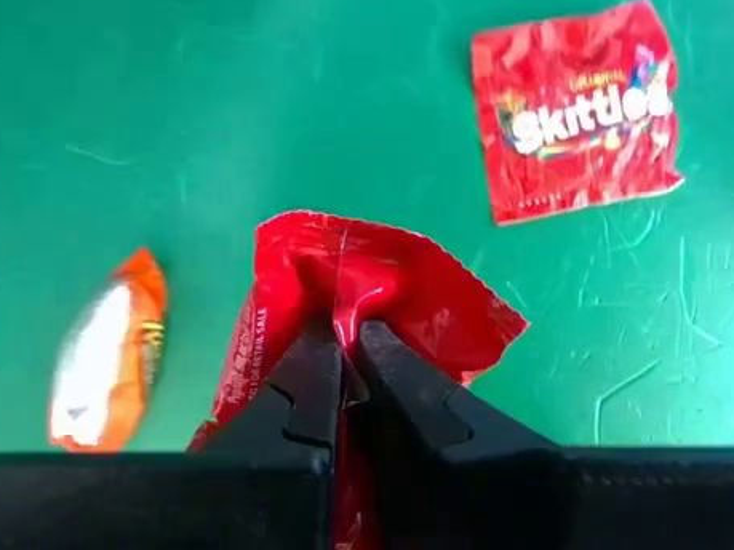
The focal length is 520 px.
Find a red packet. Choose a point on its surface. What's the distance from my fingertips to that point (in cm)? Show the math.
Where the fingertips would meet: at (356, 348), depth ≈ 10.9 cm
Red packet: at (573, 75), depth ≈ 19.8 cm
Ahead = object depth - fingertip depth = 19.8 - 10.9 = 8.9 cm
Right of the fingertips ≈ 9.2 cm
Down from the fingertips ≈ -8.9 cm
Total distance = sqrt(ahead^2 + right^2 + down^2) = sqrt(8.9^2 + 9.2^2 + (-8.9)^2) = 15.6 cm
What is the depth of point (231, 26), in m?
0.199
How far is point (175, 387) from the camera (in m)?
0.206
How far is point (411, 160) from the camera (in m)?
0.207
